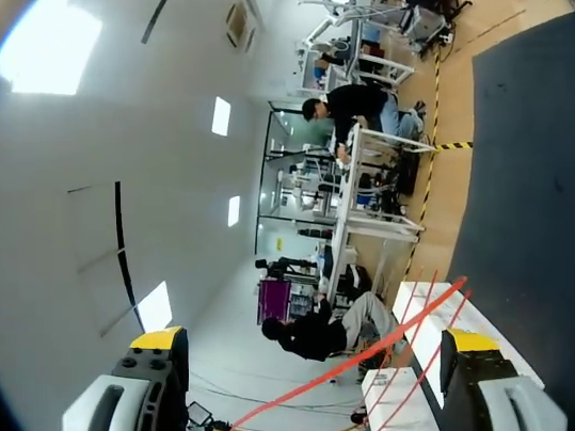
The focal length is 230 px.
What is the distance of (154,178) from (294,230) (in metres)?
4.327

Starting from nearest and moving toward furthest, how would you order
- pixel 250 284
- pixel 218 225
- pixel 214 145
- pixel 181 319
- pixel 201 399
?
pixel 201 399, pixel 181 319, pixel 214 145, pixel 218 225, pixel 250 284

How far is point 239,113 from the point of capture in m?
3.988

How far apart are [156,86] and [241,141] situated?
9.184 ft

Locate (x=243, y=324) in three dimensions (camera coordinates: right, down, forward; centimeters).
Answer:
(-77.4, 179.6, 339.6)

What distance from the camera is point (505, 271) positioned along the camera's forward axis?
19.2 centimetres

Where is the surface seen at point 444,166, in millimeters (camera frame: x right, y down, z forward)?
(1225, -420, 1445)

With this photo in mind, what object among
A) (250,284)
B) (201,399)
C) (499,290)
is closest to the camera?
(499,290)

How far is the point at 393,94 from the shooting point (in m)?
1.768

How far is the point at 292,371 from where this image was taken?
8.094ft

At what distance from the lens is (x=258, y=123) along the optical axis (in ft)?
16.875

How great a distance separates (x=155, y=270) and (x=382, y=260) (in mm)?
2581

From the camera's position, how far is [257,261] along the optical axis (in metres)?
3.600

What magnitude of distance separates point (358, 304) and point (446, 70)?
90.05 inches

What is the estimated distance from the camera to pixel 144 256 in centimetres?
200.8

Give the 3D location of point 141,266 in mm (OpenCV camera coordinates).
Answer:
(-1555, 482, 1959)

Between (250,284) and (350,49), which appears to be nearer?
(350,49)

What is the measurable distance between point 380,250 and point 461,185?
1.738m

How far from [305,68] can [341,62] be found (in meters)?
1.467

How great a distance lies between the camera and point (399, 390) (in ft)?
0.988

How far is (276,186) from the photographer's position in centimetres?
593.8

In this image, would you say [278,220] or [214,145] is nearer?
[214,145]

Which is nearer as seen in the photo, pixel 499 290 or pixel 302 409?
pixel 499 290
